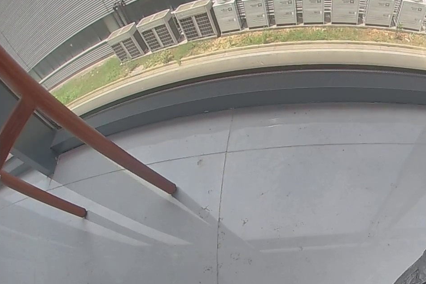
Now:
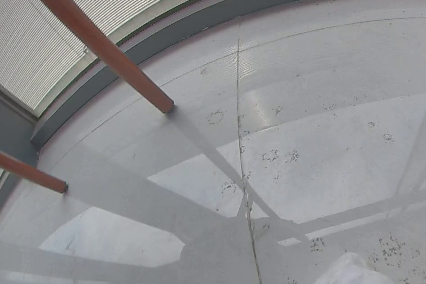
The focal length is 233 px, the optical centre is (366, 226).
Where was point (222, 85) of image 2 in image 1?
[212, 183]
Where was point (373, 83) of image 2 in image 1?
[311, 213]
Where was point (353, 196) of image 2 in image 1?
out of view
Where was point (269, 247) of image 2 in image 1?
out of view
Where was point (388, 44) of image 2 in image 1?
[333, 174]
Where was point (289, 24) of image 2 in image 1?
[268, 134]
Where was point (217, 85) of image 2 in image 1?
[208, 182]
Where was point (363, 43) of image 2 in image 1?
[315, 170]
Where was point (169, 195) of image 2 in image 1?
[170, 261]
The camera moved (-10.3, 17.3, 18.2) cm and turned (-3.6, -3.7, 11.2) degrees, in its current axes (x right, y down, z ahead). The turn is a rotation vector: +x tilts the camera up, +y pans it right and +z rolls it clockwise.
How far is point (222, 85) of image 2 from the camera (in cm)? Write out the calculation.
Same point in image 1: (212, 183)
Lens distortion: too large to triangulate
Depth ~ 31.3 cm
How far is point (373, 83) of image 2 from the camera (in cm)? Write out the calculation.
Same point in image 1: (311, 213)
Lens distortion: too large to triangulate
Depth ~ 31.2 cm
